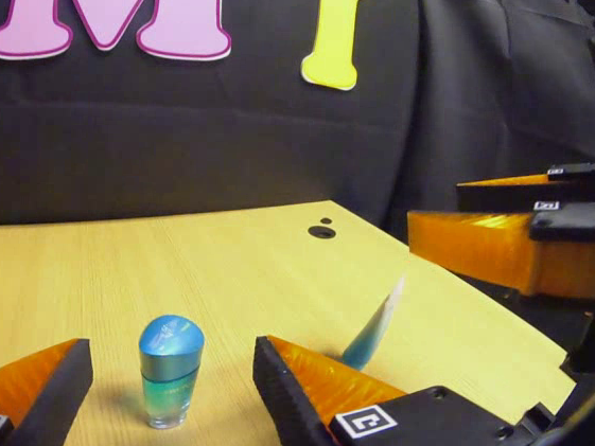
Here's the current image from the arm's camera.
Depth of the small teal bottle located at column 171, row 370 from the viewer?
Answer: 7 inches
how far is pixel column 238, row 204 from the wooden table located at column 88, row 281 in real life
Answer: 14 inches
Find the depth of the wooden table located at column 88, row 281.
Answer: 15 inches
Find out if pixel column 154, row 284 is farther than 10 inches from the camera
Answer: yes
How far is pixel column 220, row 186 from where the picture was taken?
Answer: 24 inches
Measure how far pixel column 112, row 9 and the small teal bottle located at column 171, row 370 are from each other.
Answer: 19 inches
